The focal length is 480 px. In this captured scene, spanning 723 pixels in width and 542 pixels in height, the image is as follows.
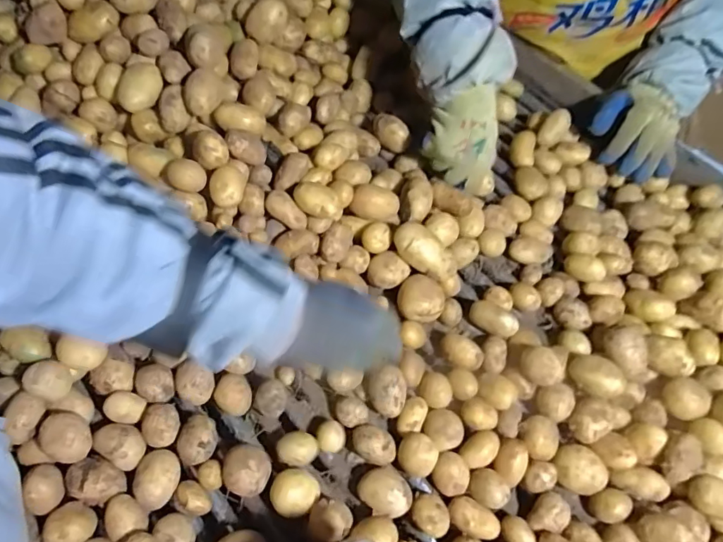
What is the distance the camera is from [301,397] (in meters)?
0.56

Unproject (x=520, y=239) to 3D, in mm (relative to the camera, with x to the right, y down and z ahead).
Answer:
(216, -43, 691)

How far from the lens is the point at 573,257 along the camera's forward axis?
681 mm

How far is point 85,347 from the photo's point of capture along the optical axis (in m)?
0.47

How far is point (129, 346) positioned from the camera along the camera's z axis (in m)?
0.52

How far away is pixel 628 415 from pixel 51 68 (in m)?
0.81

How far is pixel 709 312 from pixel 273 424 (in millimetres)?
560

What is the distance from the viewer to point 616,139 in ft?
2.43

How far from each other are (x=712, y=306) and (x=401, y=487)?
461 mm

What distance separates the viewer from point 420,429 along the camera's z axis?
1.772ft

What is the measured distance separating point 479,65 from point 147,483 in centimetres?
60.3

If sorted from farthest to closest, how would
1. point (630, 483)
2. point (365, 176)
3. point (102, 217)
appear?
point (365, 176) > point (630, 483) > point (102, 217)

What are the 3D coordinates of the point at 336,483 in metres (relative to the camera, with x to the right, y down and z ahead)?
(-0.029, 0.235, 0.525)

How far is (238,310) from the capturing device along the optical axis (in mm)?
377

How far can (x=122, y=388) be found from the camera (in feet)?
1.63

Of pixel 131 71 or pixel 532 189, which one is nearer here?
pixel 131 71

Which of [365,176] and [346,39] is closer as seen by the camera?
[365,176]

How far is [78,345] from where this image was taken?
18.32 inches

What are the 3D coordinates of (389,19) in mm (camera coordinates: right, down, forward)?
(46, -439, 850)

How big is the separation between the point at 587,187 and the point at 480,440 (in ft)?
1.42

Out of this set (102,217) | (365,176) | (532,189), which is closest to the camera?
(102,217)

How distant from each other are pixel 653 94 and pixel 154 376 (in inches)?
31.16

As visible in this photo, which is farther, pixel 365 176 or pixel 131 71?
pixel 365 176
